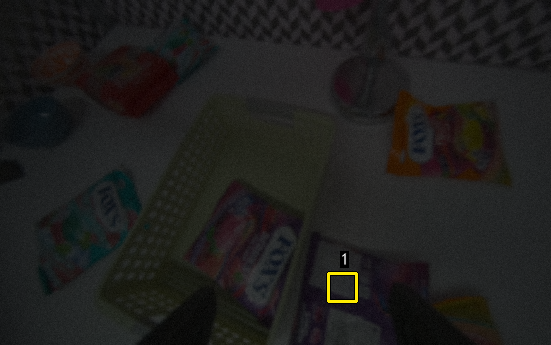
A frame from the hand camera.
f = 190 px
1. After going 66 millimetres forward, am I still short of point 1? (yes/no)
Yes
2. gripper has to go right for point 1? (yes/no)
Yes
